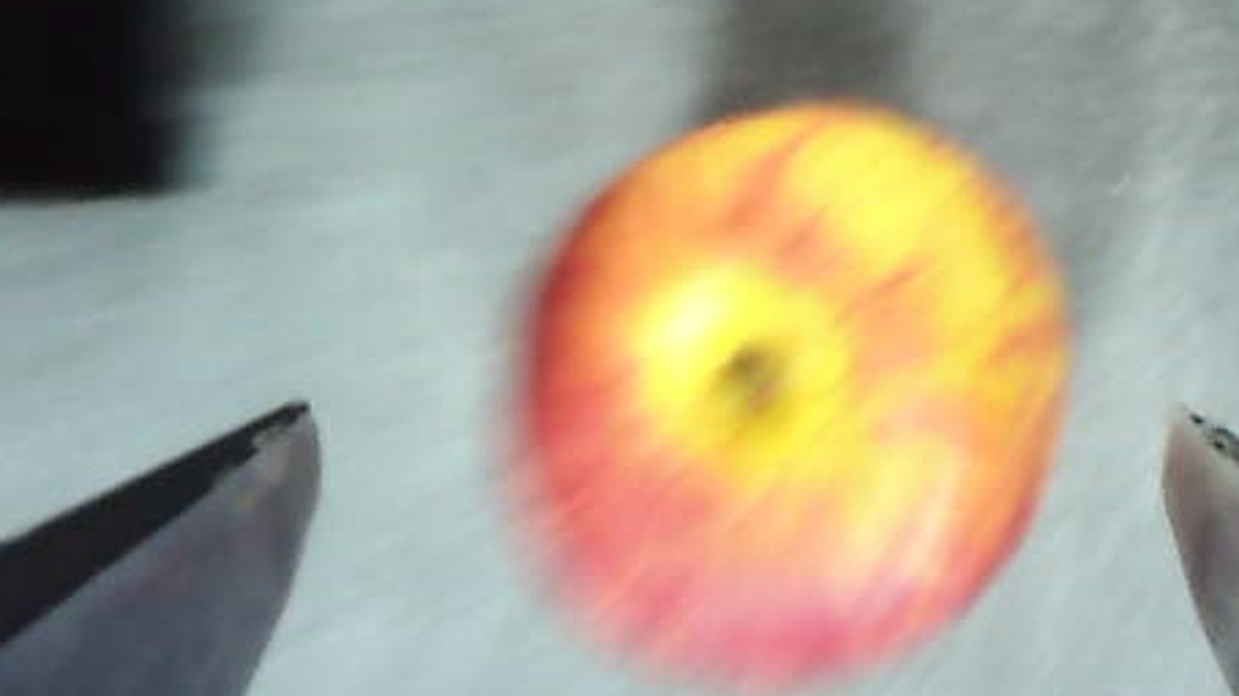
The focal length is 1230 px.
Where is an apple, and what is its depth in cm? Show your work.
Position in the image: (798, 356)
Edge pixels: (524, 362), (1058, 425)
Size in pixels = sqrt((1058 - 524)^2 + (425 - 362)^2) = 538 px
Physical size: about 6.7 cm
Depth = focal length * physical size / size in pixels = 1230 * 6.7 / 538 = 15.3 cm
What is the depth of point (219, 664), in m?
0.11
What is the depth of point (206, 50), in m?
0.22
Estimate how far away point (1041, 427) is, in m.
0.15
